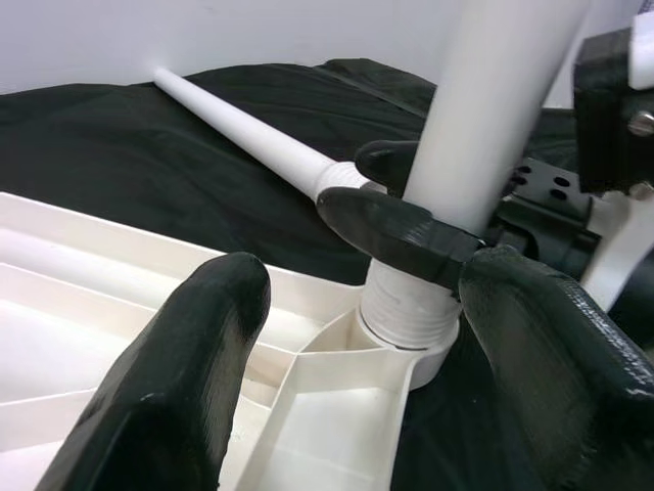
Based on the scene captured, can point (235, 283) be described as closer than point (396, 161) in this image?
Yes

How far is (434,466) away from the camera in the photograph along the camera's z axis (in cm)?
19.2

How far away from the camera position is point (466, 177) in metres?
0.149

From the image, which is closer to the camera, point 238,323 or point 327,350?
point 238,323

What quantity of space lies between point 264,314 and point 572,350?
0.061 m

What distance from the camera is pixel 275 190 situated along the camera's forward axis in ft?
1.245

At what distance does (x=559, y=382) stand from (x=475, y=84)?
4.14 inches

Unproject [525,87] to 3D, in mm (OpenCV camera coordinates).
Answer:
(64, -53, 132)

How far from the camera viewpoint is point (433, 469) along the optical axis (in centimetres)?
19.1

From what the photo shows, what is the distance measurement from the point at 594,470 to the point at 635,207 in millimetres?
97

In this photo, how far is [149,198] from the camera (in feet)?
1.178

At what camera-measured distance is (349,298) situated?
233 mm

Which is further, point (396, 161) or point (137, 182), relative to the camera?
point (137, 182)

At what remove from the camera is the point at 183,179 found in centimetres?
38.3

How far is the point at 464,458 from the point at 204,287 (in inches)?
6.94

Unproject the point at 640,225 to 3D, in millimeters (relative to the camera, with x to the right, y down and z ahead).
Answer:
(97, -8, 126)

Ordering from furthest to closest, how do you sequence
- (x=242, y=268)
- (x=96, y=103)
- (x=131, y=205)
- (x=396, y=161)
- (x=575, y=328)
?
(x=96, y=103)
(x=131, y=205)
(x=396, y=161)
(x=242, y=268)
(x=575, y=328)

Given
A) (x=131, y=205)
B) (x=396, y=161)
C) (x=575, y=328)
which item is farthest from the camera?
(x=131, y=205)

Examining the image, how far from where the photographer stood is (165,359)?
6.0 centimetres

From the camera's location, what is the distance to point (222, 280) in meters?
0.079

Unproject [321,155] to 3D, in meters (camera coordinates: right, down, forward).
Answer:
(-0.004, -0.080, 0.351)

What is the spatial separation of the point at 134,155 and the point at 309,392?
31.7 centimetres
